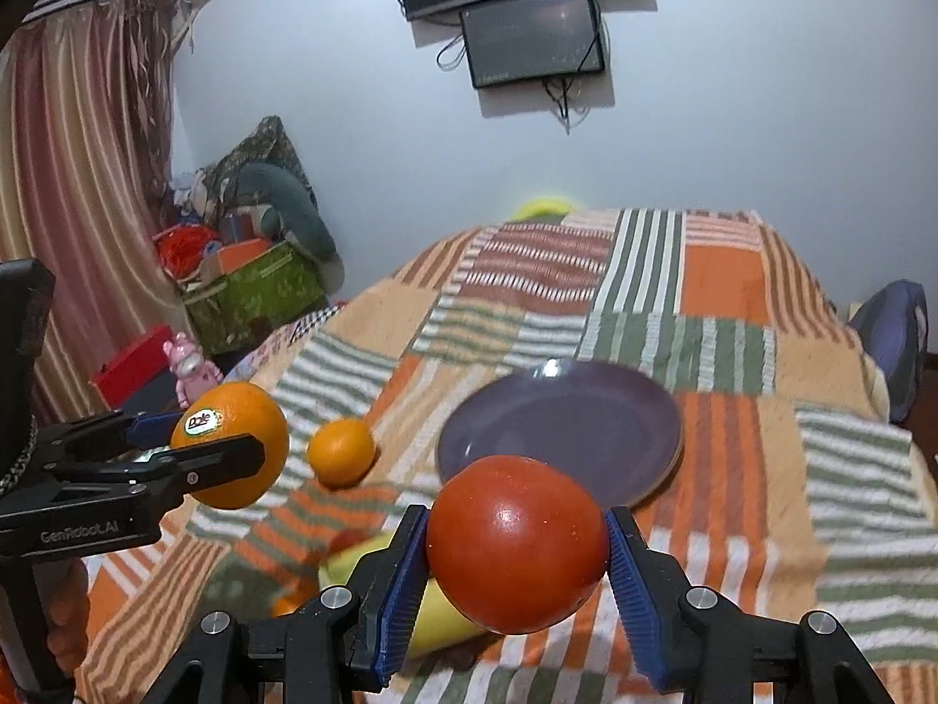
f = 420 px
The nearer to the camera, of the dark purple plate and the red tomato, is the red tomato.
Side to side, the width of the red tomato is about five centimetres.
The vector from the red tomato at 517,537 to the dark purple plate at 600,423 has a length of twenty-six centimetres.
